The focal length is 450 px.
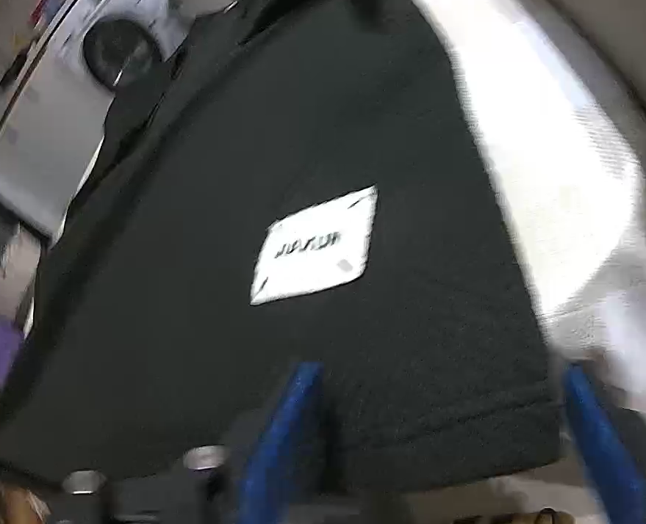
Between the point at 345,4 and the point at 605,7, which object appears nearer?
the point at 605,7

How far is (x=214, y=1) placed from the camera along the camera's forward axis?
176.2 centimetres

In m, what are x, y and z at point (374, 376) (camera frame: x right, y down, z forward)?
(0.015, 0.035, 0.133)

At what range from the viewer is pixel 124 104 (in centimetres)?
65.1

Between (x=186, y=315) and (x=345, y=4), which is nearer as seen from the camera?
(x=186, y=315)

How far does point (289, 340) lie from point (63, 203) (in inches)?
158.29

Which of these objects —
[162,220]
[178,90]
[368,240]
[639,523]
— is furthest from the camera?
[178,90]

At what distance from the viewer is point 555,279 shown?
12.6 centimetres

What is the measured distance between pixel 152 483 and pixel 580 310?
127mm

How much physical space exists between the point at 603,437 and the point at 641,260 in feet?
0.26

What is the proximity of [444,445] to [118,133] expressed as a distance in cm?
63.8

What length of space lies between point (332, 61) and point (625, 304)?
0.23 meters

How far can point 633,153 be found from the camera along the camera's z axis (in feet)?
0.41

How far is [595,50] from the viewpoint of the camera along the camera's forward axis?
15.9cm

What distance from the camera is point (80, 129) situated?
2.82 meters

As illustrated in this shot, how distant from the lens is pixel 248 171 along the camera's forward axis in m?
0.27

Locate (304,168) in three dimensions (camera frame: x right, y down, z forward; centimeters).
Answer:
(-1.0, -4.7, 22.5)

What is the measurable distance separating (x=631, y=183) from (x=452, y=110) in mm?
82

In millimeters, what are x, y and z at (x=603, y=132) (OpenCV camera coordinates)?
(101, -49, 137)

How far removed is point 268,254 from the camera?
204mm

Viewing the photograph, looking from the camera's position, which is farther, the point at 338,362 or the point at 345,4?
the point at 345,4

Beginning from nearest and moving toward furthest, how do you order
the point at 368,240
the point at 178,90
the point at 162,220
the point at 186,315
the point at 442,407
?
the point at 442,407, the point at 368,240, the point at 186,315, the point at 162,220, the point at 178,90

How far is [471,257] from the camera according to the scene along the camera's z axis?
0.439ft
